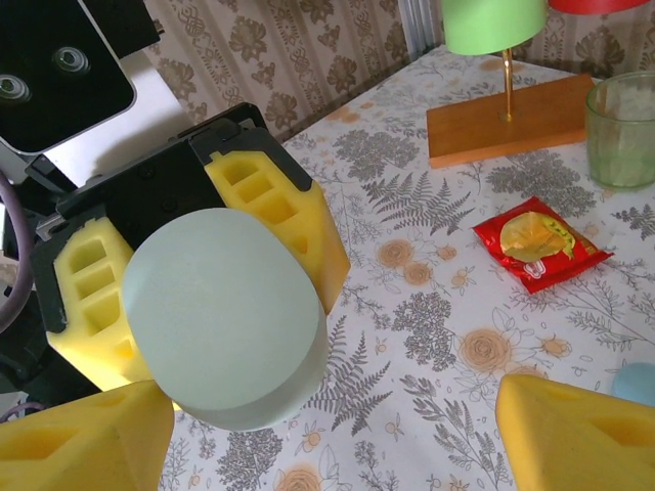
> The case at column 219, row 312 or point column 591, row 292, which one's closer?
The case at column 219, row 312
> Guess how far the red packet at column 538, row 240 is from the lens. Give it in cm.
About 38 centimeters
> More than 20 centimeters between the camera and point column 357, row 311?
Yes
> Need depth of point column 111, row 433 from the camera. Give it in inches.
About 3 inches
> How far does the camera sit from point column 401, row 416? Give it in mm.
About 330 millimeters
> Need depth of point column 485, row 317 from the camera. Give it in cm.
About 36 centimeters
